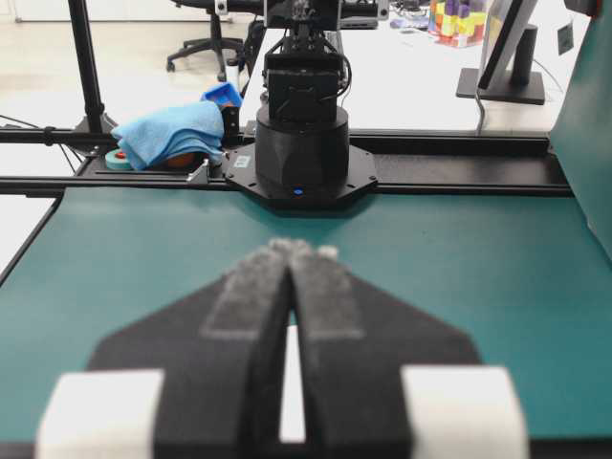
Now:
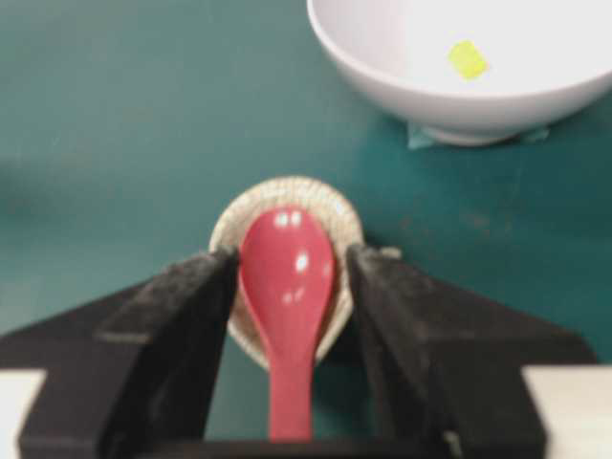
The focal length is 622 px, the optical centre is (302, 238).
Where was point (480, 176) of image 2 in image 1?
out of view
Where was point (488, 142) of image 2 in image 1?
out of view
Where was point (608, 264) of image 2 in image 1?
out of view
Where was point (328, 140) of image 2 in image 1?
out of view
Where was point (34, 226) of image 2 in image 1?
out of view
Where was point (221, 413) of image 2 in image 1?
out of view
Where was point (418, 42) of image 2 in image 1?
[292, 422]
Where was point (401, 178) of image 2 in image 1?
out of view
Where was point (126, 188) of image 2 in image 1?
out of view
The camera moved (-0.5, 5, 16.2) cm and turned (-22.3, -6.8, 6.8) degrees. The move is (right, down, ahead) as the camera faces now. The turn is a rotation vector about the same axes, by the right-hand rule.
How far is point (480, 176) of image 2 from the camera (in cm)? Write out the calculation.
Same point in image 1: out of view, so can't triangulate
Estimated depth ≈ 28.7 cm
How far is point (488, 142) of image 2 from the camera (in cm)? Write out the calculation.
Same point in image 1: out of view, so can't triangulate
Estimated depth ≈ 29.1 cm
